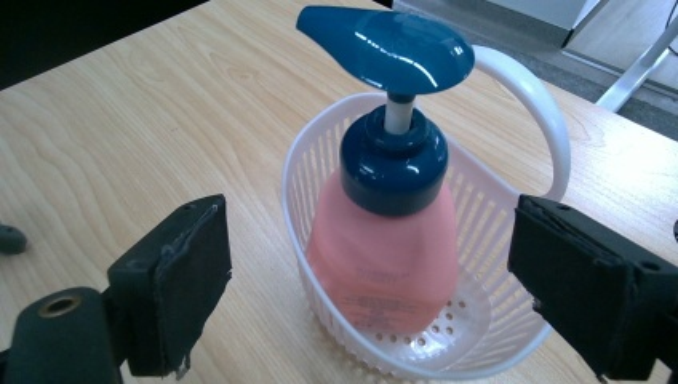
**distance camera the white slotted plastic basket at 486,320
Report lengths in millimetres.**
The distance between the lens and the white slotted plastic basket at 486,320 is 203 millimetres.

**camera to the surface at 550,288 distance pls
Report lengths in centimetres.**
Measured from the camera, the surface at 550,288 is 8.0 centimetres away.

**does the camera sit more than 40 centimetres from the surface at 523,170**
no

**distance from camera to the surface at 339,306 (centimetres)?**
The estimated depth of the surface at 339,306 from the camera is 16.2 centimetres.

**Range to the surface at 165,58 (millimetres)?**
The depth of the surface at 165,58 is 378 millimetres.

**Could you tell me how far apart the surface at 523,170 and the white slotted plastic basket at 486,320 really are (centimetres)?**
From the surface at 523,170 to the white slotted plastic basket at 486,320 it is 13.4 centimetres.

